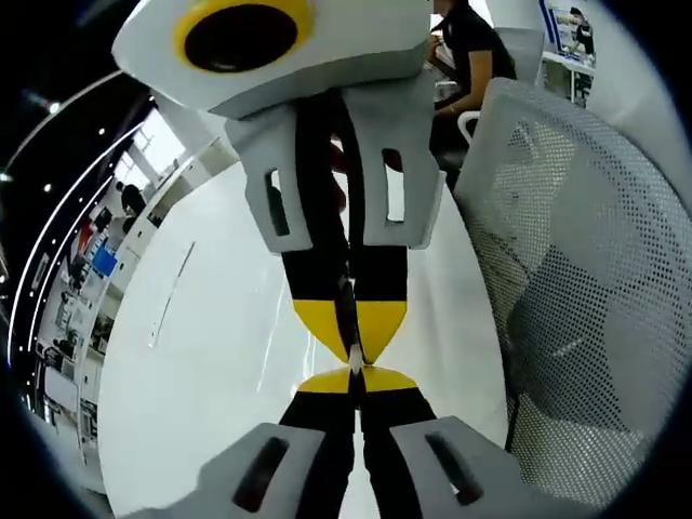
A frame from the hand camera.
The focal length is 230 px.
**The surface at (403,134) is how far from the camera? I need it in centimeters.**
6.9

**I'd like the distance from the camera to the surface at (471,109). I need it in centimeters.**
56.2

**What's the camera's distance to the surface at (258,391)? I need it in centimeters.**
21.1

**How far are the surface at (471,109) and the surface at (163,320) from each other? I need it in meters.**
1.054

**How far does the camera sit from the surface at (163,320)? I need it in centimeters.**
36.6

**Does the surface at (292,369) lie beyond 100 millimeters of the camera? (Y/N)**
Y

